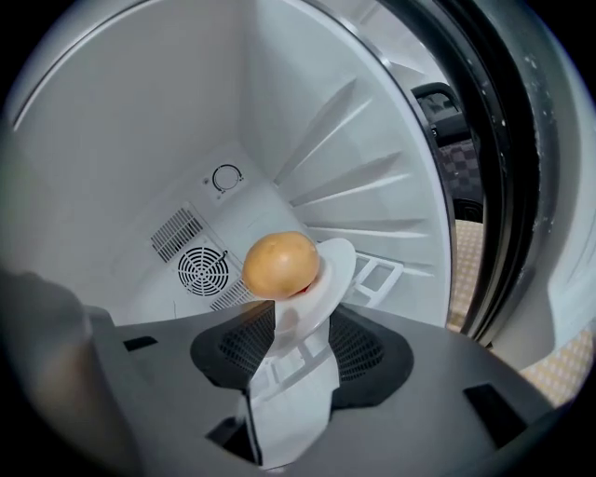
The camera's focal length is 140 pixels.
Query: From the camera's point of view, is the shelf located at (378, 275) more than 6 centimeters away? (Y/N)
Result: Y.
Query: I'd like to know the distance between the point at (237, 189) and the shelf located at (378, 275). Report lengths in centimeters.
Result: About 22.7 centimeters, straight-line.
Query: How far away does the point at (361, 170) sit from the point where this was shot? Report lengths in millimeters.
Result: Roughly 84 millimeters.
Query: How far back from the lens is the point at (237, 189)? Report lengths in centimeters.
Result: Around 20.8 centimeters.
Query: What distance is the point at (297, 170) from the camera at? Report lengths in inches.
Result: Close to 5.6 inches.
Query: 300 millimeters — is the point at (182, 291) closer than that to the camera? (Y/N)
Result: Y.
